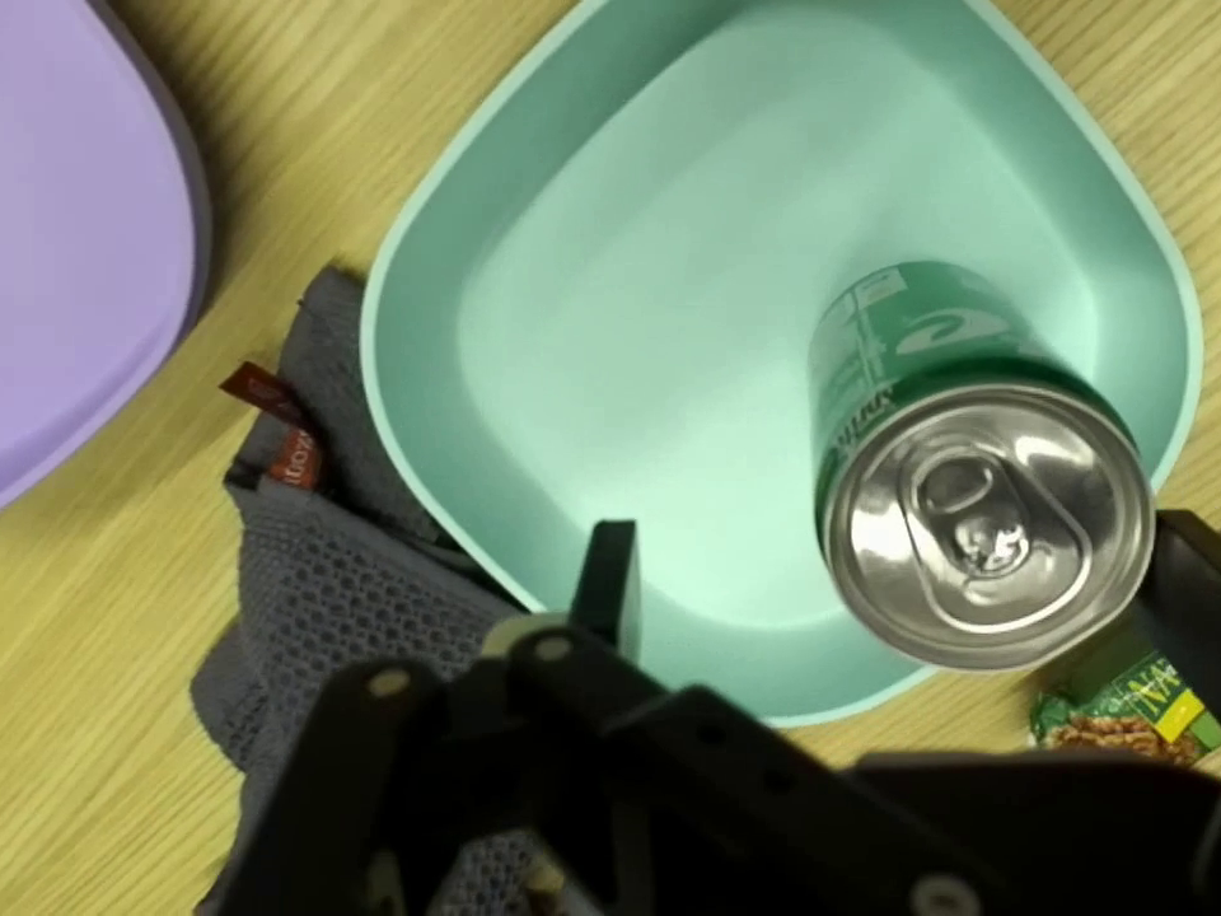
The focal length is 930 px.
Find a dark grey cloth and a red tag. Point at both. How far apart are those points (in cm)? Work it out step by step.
Dark grey cloth: at (358, 593), depth ≈ 26.1 cm
Red tag: at (251, 386), depth ≈ 25.8 cm
Offset in the image plane ≈ 6.5 cm
Depth offset = 26.1 - 25.8 = 0.3 cm
Total distance = √(offset in the image plane² + depth offset²) = √(6.5² + 0.3²) = 6.5 cm
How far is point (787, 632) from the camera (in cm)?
28.6
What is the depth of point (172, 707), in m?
0.316
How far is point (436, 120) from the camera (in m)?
0.243
